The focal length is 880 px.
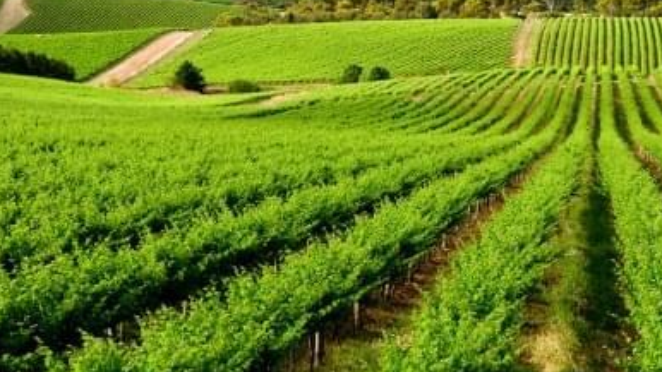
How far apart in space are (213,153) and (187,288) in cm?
2455

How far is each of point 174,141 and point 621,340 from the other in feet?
112

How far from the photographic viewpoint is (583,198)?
1586 inches

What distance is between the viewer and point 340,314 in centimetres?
1963

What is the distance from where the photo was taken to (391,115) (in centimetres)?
7335

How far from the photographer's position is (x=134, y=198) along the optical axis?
103ft

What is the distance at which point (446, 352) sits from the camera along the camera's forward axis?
1250cm

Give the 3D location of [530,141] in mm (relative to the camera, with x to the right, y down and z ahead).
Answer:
(13974, -3124, 60949)

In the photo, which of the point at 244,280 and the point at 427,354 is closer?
the point at 427,354

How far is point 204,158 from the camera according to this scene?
42.1m

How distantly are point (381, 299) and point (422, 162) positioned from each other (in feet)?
71.5

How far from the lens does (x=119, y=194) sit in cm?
3160

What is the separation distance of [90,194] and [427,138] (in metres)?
33.2

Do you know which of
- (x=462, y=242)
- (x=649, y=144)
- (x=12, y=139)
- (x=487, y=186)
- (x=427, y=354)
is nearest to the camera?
(x=427, y=354)

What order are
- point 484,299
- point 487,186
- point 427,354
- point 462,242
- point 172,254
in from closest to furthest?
point 427,354
point 484,299
point 172,254
point 462,242
point 487,186

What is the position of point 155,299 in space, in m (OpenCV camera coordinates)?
(-3.74, 2.41, 18.99)

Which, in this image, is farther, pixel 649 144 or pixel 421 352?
pixel 649 144

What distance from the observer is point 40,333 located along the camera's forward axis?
15374 millimetres

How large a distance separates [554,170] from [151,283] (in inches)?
1125

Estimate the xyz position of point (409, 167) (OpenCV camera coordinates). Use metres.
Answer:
(3.71, -0.90, 41.54)

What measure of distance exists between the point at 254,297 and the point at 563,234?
18.2 m

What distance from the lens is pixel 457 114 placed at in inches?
2970

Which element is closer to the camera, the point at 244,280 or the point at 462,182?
the point at 244,280
